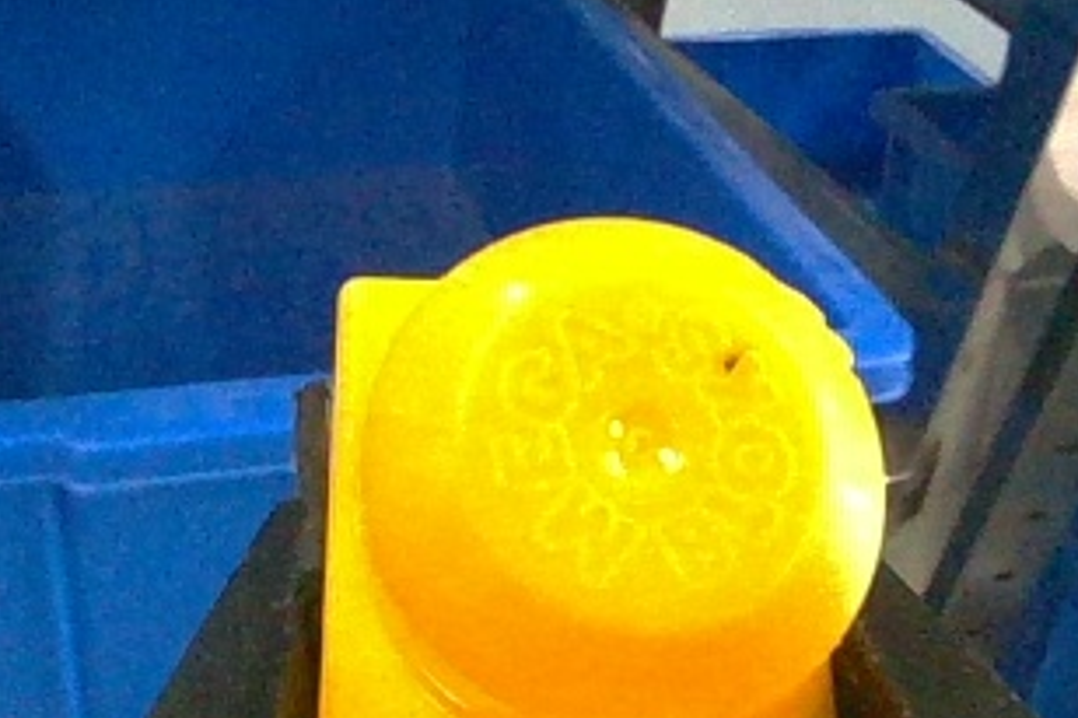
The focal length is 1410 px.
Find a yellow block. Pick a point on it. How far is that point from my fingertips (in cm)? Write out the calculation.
Where the fingertips would meet: at (531, 552), depth ≈ 10.0 cm
Yellow block: at (610, 492), depth ≈ 6.9 cm
Forward = object depth - fingertip depth = 6.9 - 10.0 = -3.1 cm
Right of the fingertips ≈ 0.1 cm
Down from the fingertips ≈ -1.0 cm
Straight-line distance = √(forward² + right² + down²) = √((-3.1)² + 0.1² + (-1.0)²) = 3.3 cm
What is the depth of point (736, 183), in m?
0.49
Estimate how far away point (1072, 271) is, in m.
0.65
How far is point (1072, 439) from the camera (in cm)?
69.1
